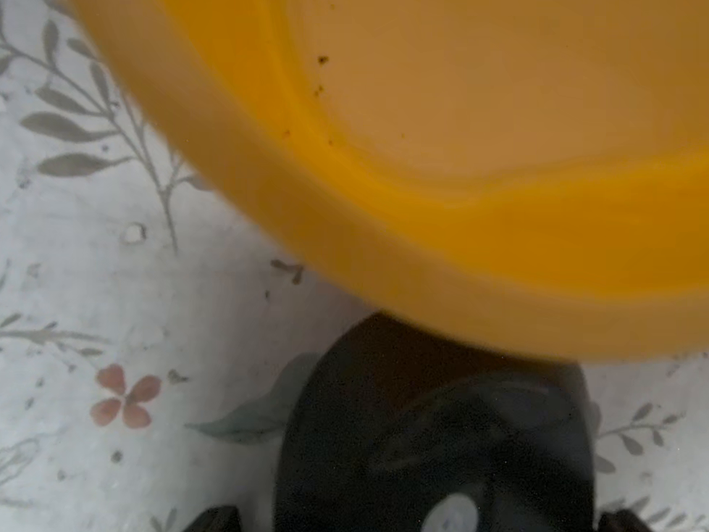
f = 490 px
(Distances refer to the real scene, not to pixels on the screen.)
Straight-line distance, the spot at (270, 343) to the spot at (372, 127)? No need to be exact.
Close to 5 cm.

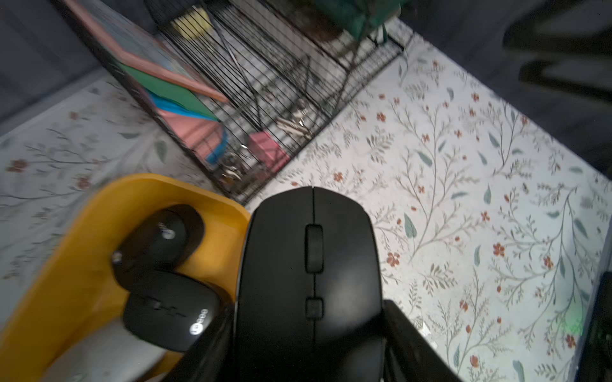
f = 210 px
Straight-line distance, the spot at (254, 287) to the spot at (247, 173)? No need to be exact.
Close to 23 cm.

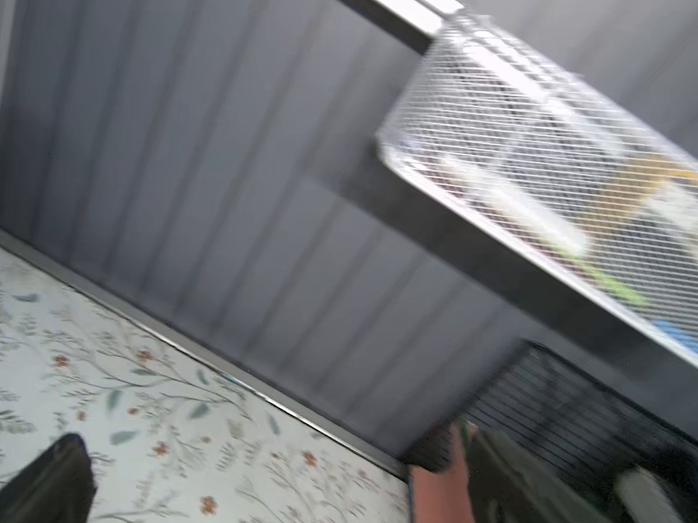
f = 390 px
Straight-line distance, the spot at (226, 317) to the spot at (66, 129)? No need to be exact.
Close to 30 cm.

